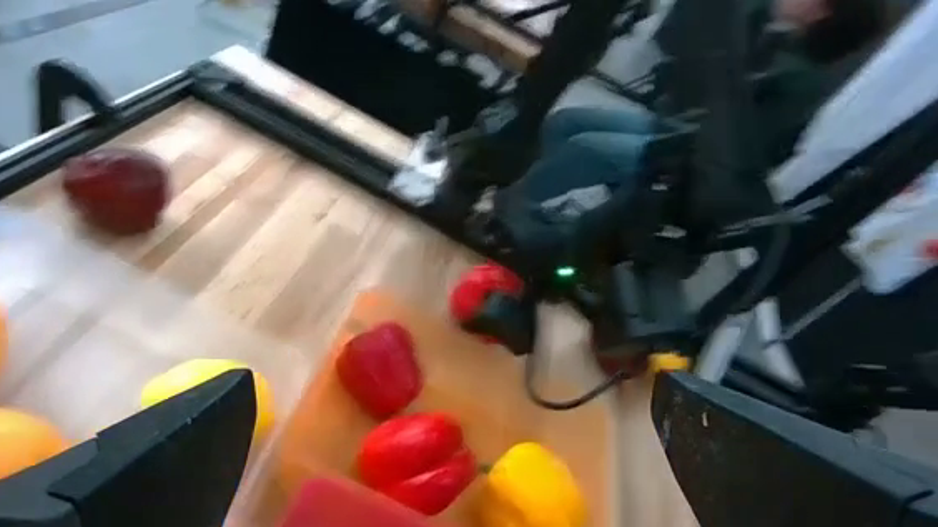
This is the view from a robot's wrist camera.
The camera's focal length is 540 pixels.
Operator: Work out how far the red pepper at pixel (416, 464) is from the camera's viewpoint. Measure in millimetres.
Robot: ~369 mm.
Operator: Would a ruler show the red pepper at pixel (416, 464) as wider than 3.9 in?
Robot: No.
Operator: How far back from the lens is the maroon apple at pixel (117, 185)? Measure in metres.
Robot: ~0.453 m.
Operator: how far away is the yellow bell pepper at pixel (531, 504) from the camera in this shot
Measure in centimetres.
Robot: ~40.1 cm.
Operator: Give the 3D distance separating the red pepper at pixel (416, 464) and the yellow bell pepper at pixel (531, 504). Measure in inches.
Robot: ~4.0 in.
